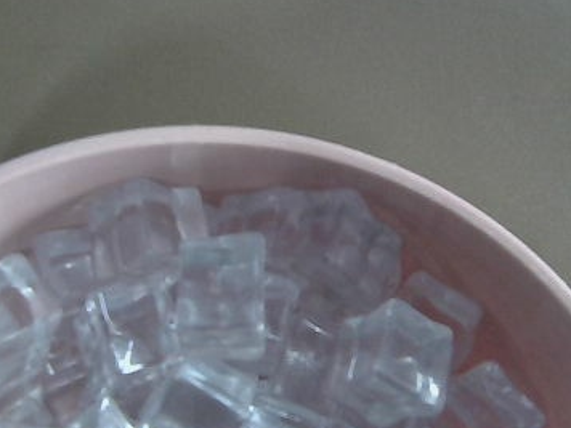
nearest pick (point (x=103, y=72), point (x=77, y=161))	point (x=77, y=161)
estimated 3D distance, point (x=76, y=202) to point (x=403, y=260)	82 mm
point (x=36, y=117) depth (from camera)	246 mm
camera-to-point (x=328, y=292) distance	185 mm
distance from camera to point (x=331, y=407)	187 mm
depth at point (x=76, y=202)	184 mm
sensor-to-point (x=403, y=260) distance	186 mm
